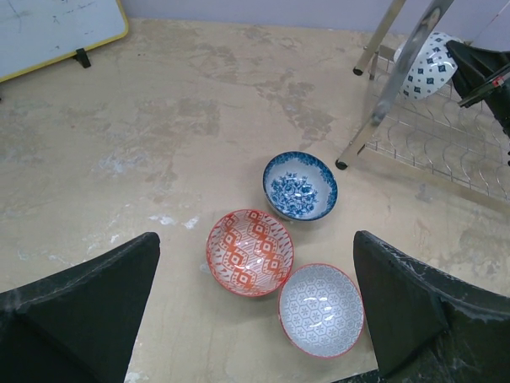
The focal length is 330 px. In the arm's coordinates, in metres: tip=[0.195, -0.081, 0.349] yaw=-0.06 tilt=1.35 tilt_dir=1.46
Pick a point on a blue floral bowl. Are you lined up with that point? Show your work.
Blue floral bowl: pixel (300, 185)
Where the gripper would land if lowered straight down: (212, 323)
Offset right in the image ≈ 0.126 m
Offset up in the image ≈ 0.215 m
Image right, in the arm's axes = (cos(yaw), sin(yaw)) = (cos(-0.06), sin(-0.06)) = (0.998, -0.060)
Image up, in the arm's axes = (-sin(yaw), cos(yaw)) = (0.060, 0.998)
Move = offset right · image right + offset up · image up = 0.126 · (0.998, -0.060) + 0.215 · (0.060, 0.998) = (0.139, 0.207) m
Target = tip + move = (0.195, -0.081) + (0.139, 0.207) = (0.334, 0.126) m
Length of the move = √(0.139² + 0.207²) = 0.249 m
Lined up (within 0.02 m)? 0.249 ≥ 0.02, so no
